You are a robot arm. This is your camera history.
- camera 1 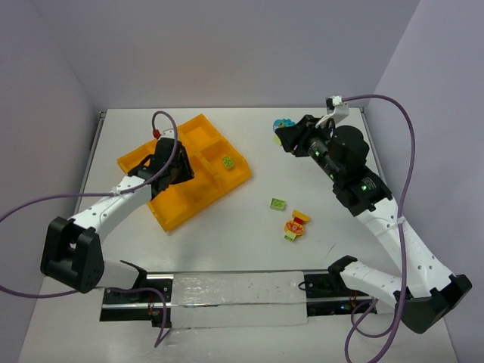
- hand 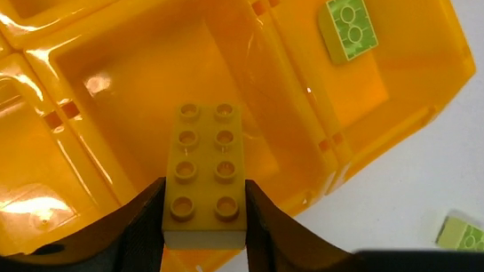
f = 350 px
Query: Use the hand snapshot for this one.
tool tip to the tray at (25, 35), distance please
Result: Approx. 107 mm.
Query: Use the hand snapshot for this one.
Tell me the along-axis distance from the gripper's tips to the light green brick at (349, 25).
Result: Approx. 157 mm.
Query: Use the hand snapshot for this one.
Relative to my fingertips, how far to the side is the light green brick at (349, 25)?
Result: Right by 103 mm.
